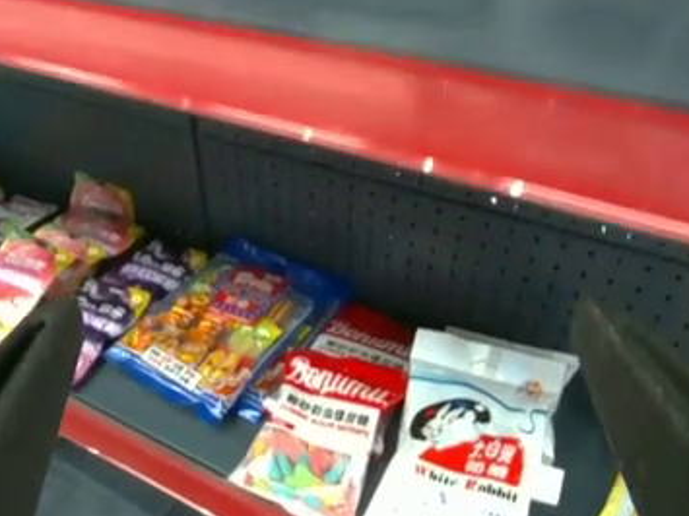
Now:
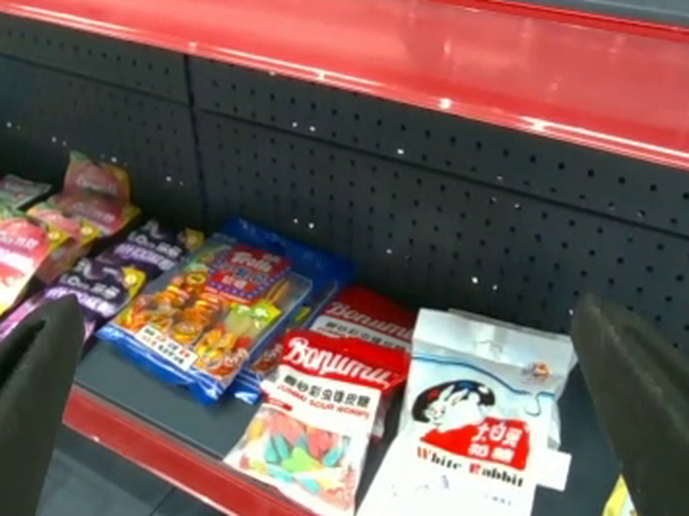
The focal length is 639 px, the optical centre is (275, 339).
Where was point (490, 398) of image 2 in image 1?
[485, 416]
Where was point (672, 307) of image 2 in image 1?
[661, 325]
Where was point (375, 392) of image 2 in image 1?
[374, 411]
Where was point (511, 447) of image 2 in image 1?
[506, 463]
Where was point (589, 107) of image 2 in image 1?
[562, 172]
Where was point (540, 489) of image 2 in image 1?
[534, 504]
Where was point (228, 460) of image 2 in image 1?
[232, 478]
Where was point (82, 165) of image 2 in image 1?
[87, 186]
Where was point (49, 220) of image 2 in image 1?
[56, 241]
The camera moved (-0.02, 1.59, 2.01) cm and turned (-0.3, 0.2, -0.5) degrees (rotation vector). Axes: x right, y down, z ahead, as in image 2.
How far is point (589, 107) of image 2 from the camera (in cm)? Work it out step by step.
Same point in image 1: (562, 172)
Lens distortion: small
Corrected for the turn = (562, 172) rotated by (0.3, -0.2, 0.5) degrees = (561, 171)
Disparity in y = 171 - 107 = 64 px
Pixels from centre = 171 - 339 = -168 px
Depth = (focal length * move down - pixels from centre * move ahead) / disparity = (639 * 1.59 - (-168) * 2.01) / 64 = (1016.01 - (-337.68)) / 64 = 1353.69 / 64 = 21.2 cm
